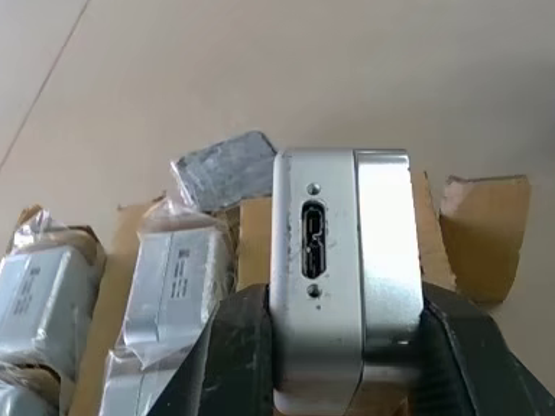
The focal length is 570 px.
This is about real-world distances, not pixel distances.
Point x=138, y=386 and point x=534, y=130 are 0.189 meters apart.
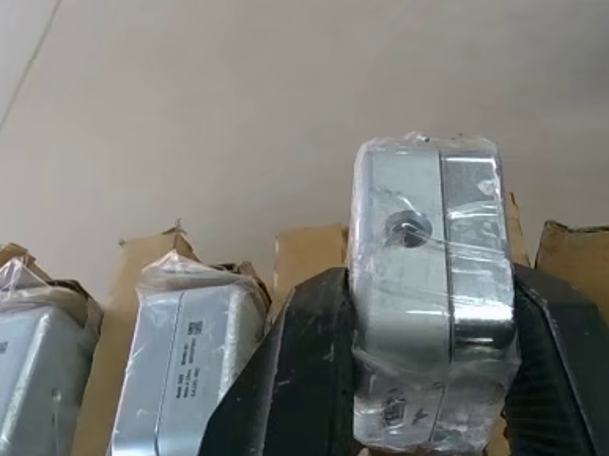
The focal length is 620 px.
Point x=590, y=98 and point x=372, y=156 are 0.150 meters apart.
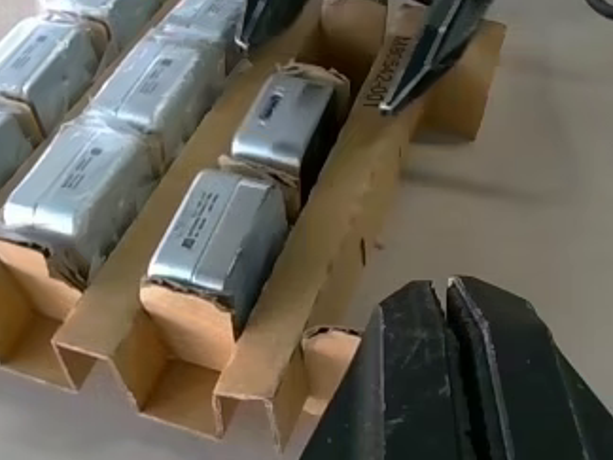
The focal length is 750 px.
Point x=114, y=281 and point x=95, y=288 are 0.005 meters apart.
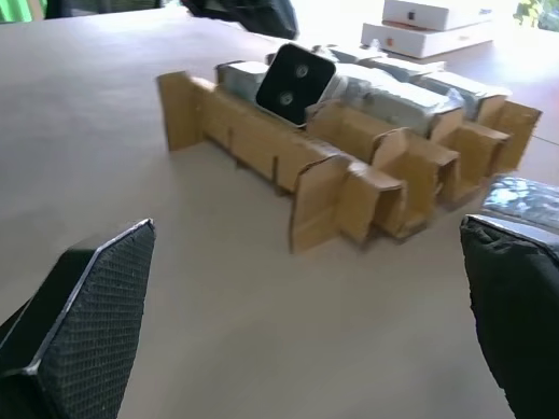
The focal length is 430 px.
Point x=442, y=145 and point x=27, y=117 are 0.314 meters apart.
